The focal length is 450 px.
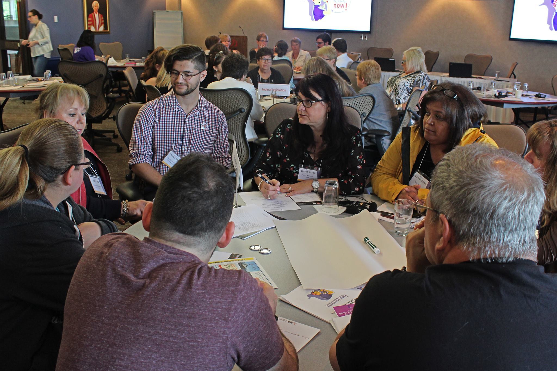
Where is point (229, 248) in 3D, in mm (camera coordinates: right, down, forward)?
(-197, 252, 1808)

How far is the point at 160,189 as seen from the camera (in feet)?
3.64

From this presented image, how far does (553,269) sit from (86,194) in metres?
2.13

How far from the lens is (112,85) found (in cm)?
794

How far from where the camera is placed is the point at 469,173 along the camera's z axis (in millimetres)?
1036

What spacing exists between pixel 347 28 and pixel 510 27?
3.79 m

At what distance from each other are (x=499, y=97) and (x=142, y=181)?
556 cm

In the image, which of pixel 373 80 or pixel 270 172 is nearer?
pixel 270 172

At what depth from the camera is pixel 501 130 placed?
119 inches

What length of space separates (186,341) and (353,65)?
27.9ft

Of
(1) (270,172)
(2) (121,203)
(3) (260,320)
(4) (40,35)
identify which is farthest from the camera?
(4) (40,35)

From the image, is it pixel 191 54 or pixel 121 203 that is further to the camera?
pixel 191 54

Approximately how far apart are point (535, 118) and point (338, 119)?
670cm

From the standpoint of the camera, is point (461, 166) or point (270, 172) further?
point (270, 172)

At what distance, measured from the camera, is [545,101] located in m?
6.46

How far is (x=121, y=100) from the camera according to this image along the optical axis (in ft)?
32.7

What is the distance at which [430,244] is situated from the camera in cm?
114

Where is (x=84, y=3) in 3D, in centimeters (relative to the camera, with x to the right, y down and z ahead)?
(-503, -472, 1166)

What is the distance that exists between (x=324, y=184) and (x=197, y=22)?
11.8 meters

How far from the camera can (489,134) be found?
3.08 meters

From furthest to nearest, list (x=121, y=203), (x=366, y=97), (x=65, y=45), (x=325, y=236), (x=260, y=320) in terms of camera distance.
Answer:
1. (x=65, y=45)
2. (x=366, y=97)
3. (x=121, y=203)
4. (x=325, y=236)
5. (x=260, y=320)

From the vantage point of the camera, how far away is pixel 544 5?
29.6 ft

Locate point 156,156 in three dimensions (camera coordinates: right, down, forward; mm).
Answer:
(-804, -189, 2973)
